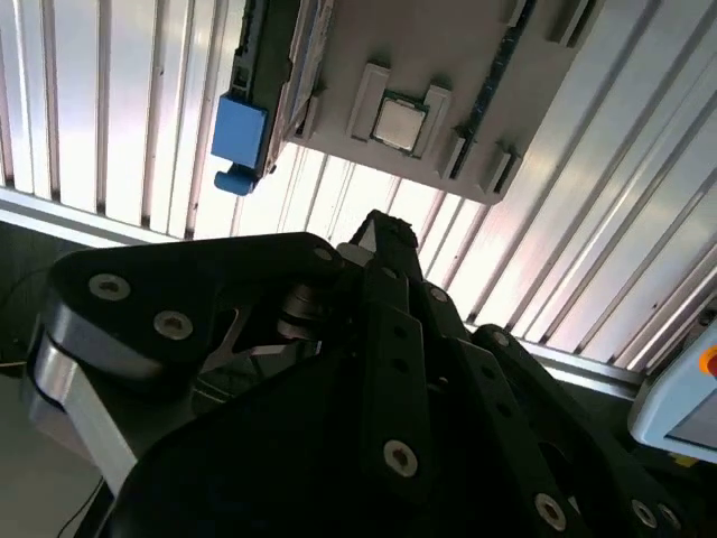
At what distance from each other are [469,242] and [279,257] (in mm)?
313

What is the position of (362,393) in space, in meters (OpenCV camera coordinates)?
(0.001, 0.022, 0.077)

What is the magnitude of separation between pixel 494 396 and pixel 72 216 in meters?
0.429

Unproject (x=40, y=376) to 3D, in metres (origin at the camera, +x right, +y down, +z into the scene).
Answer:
(-0.056, 0.019, 0.077)

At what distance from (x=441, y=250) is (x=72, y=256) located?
0.349 metres

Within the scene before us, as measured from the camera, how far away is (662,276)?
0.402m

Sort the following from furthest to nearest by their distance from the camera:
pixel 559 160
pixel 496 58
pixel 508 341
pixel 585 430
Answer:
1. pixel 559 160
2. pixel 496 58
3. pixel 508 341
4. pixel 585 430

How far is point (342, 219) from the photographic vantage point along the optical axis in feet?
1.279

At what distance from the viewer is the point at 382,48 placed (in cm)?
31.0

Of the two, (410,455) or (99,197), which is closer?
(410,455)

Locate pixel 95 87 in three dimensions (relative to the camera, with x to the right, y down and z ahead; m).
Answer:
(-0.203, -0.138, 0.341)

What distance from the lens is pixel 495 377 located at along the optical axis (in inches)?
3.86

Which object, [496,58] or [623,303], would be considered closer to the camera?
[496,58]

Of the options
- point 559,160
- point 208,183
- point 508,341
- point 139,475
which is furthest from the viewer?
point 208,183

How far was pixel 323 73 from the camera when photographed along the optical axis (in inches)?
12.58

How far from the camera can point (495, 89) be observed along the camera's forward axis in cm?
29.8

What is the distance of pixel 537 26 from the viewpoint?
0.298 m

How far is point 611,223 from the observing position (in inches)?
14.86

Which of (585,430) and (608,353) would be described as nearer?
(585,430)

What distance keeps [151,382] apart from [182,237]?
1.195 feet

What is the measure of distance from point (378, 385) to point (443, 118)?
28.3 cm

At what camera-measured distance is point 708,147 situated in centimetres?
34.0

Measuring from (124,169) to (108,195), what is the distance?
3.2 centimetres
